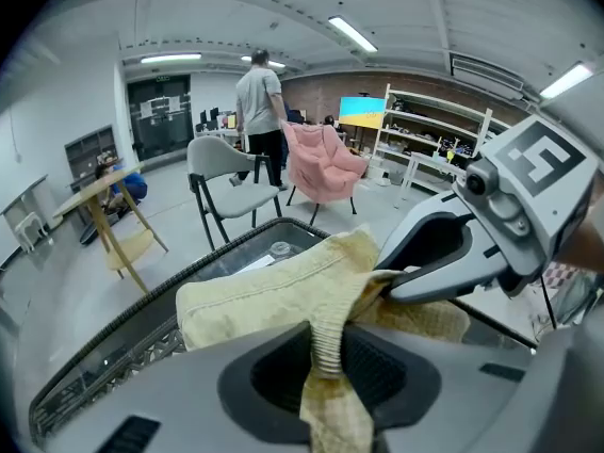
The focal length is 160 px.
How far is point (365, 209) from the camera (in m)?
1.948
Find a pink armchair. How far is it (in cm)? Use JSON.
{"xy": [316, 167], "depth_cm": 116.8}
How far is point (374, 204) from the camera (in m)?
2.117
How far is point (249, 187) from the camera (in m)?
1.004
